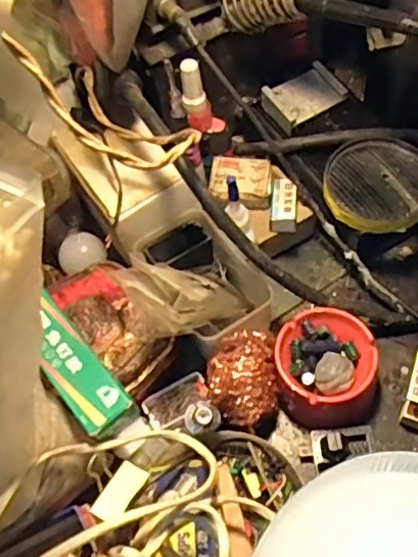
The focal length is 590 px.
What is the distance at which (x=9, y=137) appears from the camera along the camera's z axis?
0.458 m

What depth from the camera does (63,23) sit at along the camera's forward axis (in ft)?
1.644

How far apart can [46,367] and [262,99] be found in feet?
1.054

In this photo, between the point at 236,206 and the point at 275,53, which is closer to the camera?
the point at 236,206

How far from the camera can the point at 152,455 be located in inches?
17.86

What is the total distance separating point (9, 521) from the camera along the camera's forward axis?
364 mm

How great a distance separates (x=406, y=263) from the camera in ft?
1.796

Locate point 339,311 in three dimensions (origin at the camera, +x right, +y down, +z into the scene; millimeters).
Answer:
(105, 27, 471)

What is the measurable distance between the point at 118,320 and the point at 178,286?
0.062 m

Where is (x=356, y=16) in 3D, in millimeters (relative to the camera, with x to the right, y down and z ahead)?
(105, -187, 411)

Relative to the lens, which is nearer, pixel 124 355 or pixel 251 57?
pixel 124 355

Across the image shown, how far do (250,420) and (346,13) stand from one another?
0.309m

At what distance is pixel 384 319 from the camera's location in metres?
0.491

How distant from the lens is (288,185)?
0.522m

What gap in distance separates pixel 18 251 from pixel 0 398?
0.298 ft

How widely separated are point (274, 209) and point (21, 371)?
271 mm

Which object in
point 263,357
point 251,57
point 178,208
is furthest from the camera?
point 251,57

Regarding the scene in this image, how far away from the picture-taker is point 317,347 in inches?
18.35

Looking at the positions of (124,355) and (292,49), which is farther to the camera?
(292,49)

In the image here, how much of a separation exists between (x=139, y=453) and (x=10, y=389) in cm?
16.6

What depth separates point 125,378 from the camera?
1.479 ft

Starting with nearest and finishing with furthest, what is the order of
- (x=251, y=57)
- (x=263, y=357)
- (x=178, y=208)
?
(x=263, y=357), (x=178, y=208), (x=251, y=57)

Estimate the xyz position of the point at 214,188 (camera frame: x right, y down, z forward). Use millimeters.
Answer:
(5, -82, 534)
